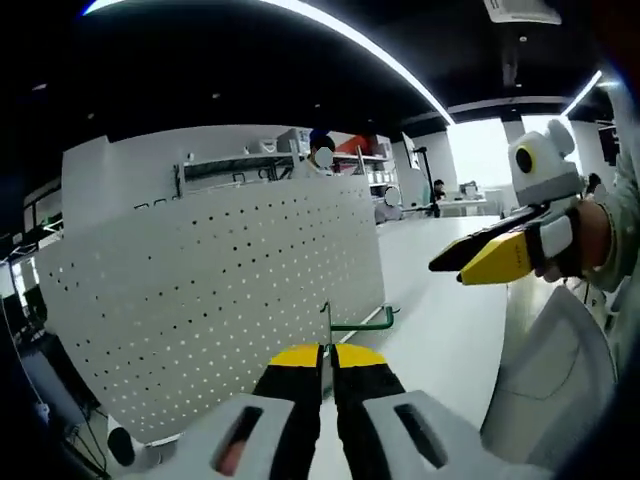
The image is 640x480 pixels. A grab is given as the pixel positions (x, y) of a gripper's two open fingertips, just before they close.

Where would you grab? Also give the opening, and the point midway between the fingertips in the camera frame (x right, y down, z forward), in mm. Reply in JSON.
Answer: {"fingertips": [[351, 342], [403, 319]], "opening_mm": 79, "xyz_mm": [72, 112, 251]}

